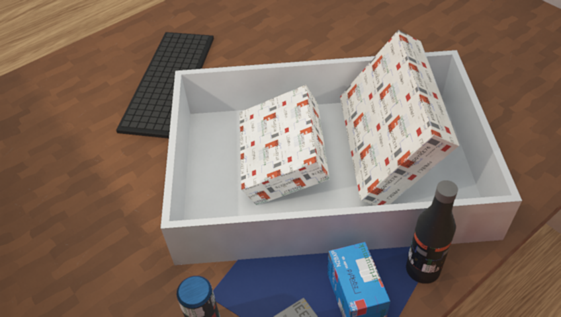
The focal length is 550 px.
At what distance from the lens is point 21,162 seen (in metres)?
1.187

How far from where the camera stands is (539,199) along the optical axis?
1.067m

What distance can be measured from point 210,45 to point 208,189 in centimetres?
46.4

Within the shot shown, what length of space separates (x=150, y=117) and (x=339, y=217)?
531mm

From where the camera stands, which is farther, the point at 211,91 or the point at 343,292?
the point at 211,91

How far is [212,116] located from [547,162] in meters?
0.712

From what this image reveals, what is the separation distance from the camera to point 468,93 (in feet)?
3.594

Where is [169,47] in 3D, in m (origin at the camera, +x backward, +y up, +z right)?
(-1.397, 0.279, -0.279)

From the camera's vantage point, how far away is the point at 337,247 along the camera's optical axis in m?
0.997

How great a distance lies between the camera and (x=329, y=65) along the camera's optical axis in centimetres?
117.7

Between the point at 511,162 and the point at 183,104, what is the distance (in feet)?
2.251

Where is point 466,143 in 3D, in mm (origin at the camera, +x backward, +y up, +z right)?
(-1132, 30, 379)

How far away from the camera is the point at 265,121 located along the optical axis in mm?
1121

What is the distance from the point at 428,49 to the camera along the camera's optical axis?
4.515ft

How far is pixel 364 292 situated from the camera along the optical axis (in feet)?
2.849

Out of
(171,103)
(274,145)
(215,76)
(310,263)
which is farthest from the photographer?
(171,103)

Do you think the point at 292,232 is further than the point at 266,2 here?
No
